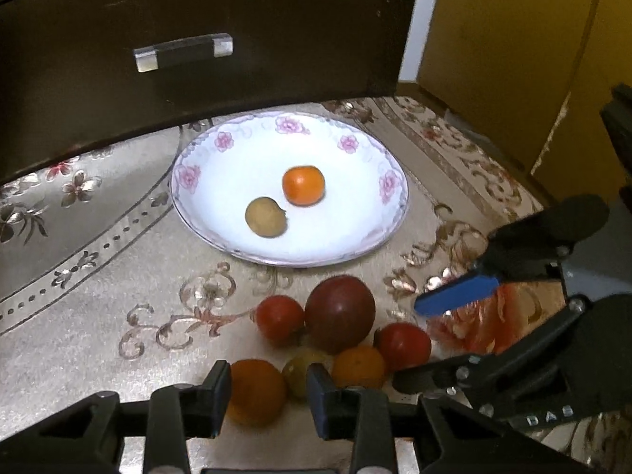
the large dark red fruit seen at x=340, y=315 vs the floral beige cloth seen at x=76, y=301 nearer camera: large dark red fruit
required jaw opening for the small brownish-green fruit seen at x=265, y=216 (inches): 1.2
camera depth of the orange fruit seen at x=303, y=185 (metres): 0.252
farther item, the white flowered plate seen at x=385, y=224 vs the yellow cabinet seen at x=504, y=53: yellow cabinet
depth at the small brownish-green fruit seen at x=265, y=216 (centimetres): 23.3
